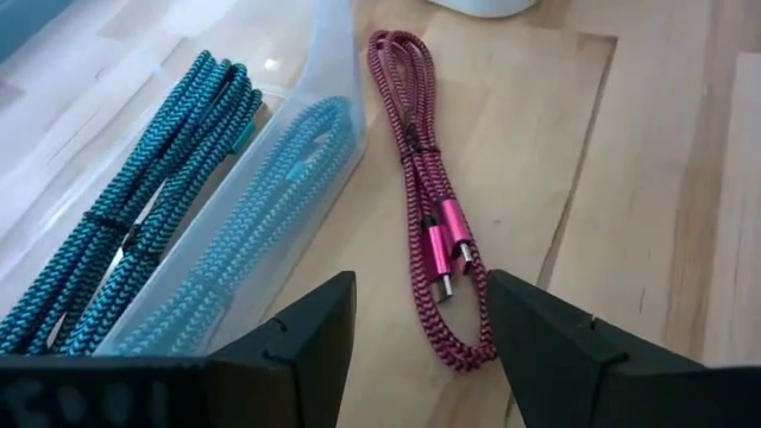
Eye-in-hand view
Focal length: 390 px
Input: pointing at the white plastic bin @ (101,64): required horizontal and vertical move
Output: left by 18.5 centimetres, up by 6.4 centimetres
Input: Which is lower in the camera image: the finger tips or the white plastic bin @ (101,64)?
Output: the finger tips
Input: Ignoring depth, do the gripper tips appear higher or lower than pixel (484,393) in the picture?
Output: higher
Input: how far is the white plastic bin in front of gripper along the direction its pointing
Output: 15.6 centimetres
